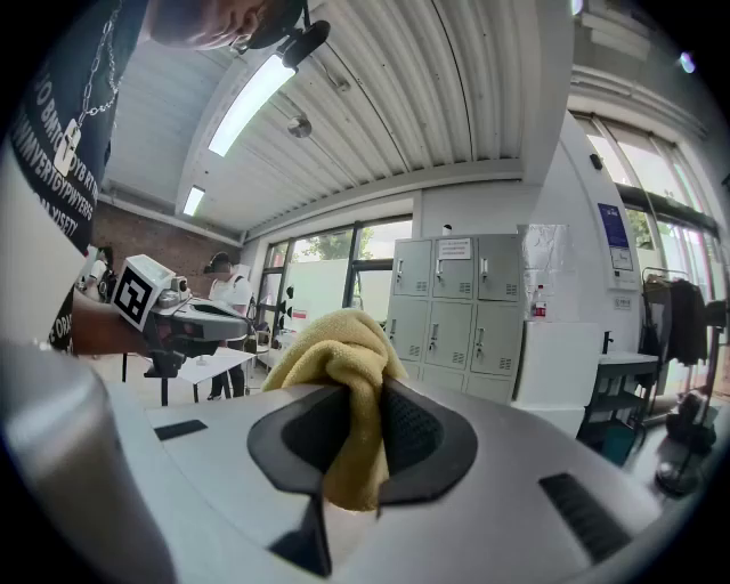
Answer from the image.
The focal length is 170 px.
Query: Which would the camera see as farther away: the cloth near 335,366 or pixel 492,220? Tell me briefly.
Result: Pixel 492,220, it's more distant.
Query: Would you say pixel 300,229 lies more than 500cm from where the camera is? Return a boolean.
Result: false
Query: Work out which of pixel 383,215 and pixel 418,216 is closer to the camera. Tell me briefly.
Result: Pixel 418,216 is nearer the lens.
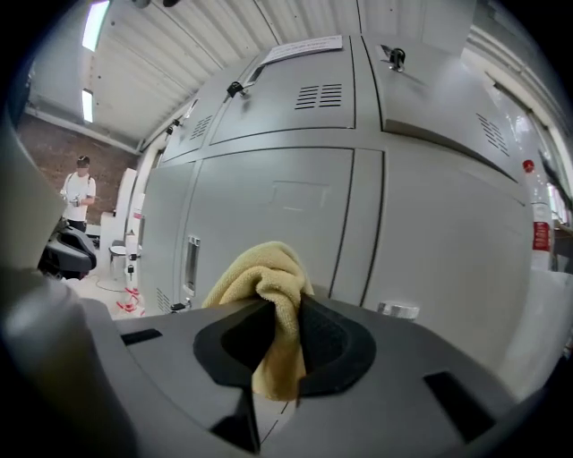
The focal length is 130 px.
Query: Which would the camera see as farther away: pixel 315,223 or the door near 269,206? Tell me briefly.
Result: The door near 269,206, it's more distant.
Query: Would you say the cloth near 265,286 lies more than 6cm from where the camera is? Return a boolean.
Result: true
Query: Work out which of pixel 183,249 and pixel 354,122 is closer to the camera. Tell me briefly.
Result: Pixel 354,122 is nearer the lens.
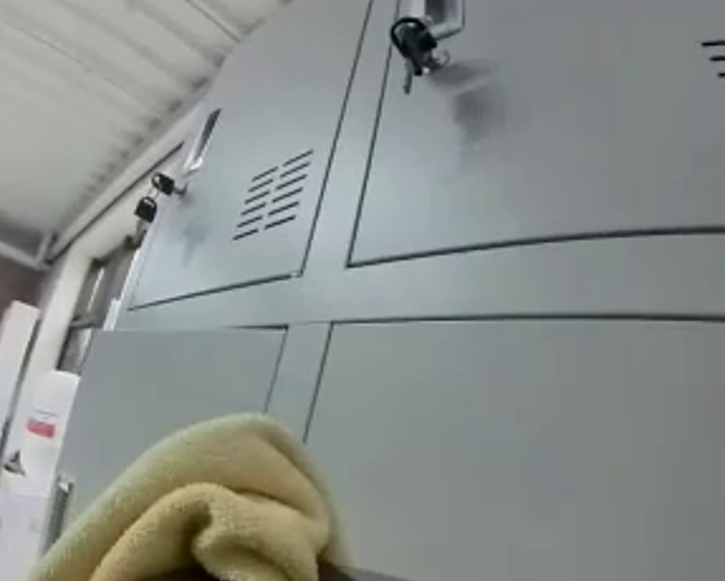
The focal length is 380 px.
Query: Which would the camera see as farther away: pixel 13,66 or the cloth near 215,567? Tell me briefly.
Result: Pixel 13,66, it's more distant.
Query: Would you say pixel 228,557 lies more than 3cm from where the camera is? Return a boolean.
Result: true
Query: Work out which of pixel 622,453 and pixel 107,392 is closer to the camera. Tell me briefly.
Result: Pixel 622,453 is nearer the lens.
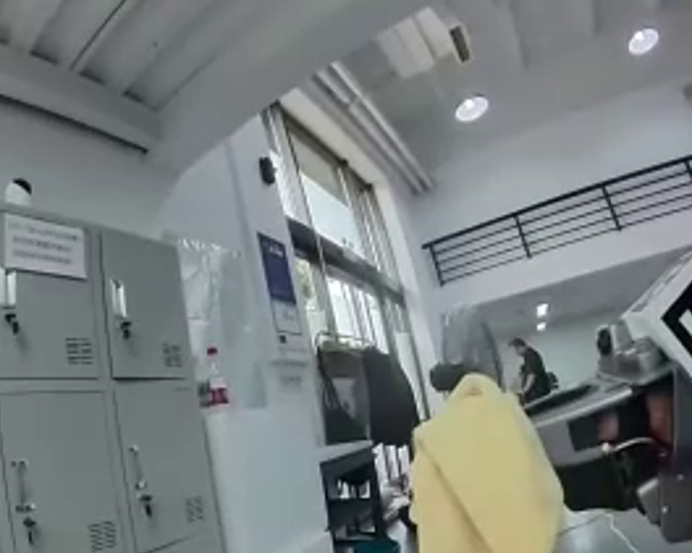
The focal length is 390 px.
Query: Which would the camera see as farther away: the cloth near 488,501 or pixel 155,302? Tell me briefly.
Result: Pixel 155,302, it's more distant.
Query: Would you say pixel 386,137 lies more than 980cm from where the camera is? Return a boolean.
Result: false
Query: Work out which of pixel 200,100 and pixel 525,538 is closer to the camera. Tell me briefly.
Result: Pixel 525,538 is nearer the lens.
